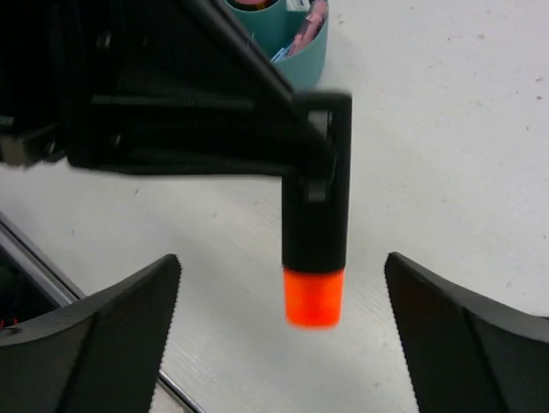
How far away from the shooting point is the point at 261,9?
35.9cm

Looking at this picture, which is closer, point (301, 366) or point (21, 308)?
point (301, 366)

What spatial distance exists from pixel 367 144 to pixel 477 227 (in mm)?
145

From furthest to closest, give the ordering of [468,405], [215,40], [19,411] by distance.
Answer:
1. [215,40]
2. [468,405]
3. [19,411]

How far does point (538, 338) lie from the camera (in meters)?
0.065

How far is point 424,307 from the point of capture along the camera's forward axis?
109 millimetres

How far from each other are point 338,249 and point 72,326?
10.5cm

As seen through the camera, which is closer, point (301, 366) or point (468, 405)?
point (468, 405)

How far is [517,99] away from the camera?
42.9cm

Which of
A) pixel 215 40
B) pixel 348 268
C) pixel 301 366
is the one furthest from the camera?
pixel 348 268

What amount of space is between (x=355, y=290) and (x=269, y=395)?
125mm

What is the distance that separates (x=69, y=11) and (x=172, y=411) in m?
0.331

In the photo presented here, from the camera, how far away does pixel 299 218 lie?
151 mm

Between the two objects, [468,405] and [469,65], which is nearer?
[468,405]

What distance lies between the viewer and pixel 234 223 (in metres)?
0.402

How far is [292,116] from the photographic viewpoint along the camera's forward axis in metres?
0.122

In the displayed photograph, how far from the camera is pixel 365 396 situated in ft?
1.073

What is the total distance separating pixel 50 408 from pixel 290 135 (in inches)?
3.72

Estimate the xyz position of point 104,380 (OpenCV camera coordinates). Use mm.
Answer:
(-41, 42, 91)

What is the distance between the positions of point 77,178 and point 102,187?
0.035 metres

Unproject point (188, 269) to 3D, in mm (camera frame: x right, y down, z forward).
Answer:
(-88, 64, 387)

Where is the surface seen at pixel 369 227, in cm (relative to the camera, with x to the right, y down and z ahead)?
(9.9, 2.1, 38.7)

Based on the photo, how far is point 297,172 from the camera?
13.0 centimetres
